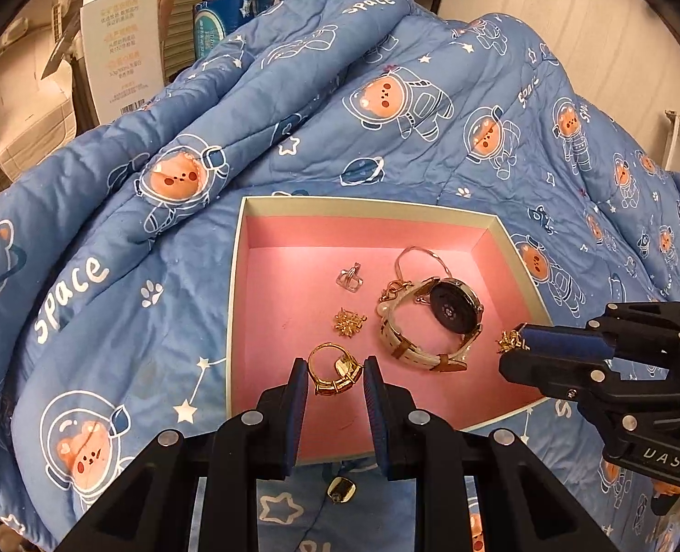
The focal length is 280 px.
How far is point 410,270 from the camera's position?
21.6 cm

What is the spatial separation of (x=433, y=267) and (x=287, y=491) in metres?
0.191

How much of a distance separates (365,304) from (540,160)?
373mm

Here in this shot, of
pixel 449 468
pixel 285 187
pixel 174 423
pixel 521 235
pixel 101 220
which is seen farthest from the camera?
pixel 521 235

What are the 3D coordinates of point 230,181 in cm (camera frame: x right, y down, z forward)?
(-9.1, -8.1, 21.5)

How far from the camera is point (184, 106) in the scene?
0.183 meters

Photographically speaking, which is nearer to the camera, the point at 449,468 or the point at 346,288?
the point at 449,468

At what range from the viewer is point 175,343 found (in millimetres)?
143

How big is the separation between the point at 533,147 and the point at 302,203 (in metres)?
0.363

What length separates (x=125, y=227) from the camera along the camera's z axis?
144 mm

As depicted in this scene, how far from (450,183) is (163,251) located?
0.294 meters

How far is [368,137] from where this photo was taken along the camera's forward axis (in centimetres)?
24.8

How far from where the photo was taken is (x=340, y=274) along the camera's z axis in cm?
19.7

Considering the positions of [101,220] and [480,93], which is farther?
[480,93]

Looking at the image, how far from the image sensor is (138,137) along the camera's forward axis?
0.154 metres

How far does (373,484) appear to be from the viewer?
123 mm

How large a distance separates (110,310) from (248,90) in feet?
0.635

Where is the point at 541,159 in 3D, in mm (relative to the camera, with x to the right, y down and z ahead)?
(307, -184, 323)

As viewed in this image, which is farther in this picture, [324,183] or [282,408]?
[324,183]

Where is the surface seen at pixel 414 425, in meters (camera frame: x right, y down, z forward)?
(0.022, 0.043, 0.072)

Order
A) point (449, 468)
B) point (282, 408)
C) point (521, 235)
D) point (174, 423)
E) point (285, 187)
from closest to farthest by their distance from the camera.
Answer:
point (449, 468), point (282, 408), point (174, 423), point (285, 187), point (521, 235)

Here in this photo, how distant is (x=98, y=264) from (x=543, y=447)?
33.7cm

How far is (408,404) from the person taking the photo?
0.085 m
